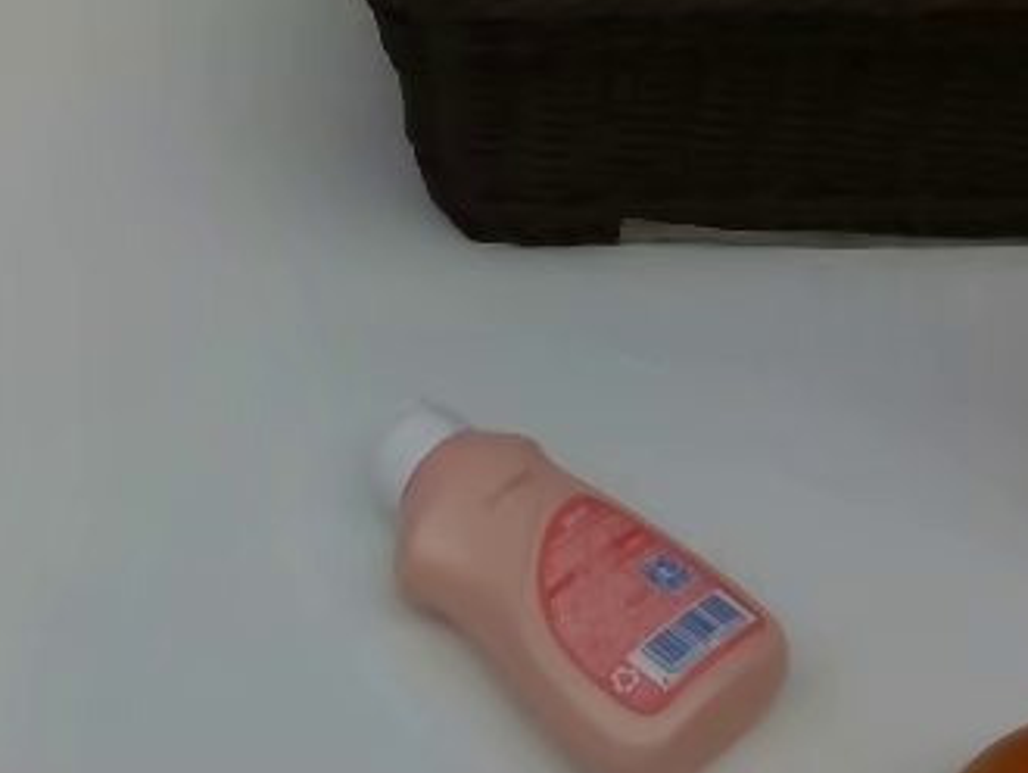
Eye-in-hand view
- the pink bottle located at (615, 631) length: 11.2 centimetres
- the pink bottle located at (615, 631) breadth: 4.7 centimetres
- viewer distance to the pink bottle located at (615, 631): 41.1 centimetres
